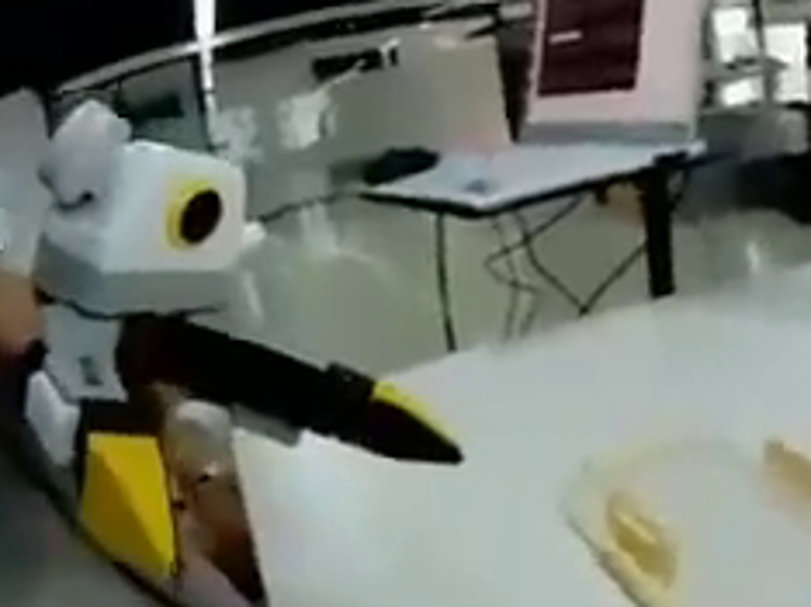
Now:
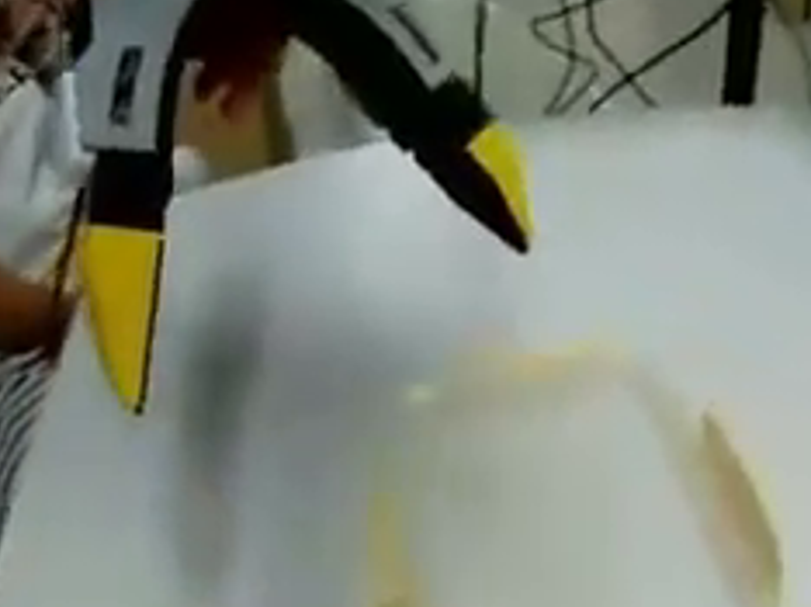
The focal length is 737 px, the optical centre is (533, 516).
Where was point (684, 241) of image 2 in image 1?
[689, 379]
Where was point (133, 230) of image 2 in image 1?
moved
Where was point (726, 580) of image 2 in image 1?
[803, 522]
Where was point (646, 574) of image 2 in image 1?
[759, 530]
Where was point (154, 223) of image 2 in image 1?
moved
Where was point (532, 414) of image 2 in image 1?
[651, 479]
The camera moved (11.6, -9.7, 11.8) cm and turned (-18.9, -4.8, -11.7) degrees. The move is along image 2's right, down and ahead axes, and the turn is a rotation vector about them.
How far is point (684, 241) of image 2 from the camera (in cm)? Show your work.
Match in image 1: (689, 379)
Lens distortion: too large to triangulate
Depth ~ 33.9 cm
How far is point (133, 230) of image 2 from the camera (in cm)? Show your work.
Match in image 1: it moved, so can't triangulate
Depth ~ 15.8 cm
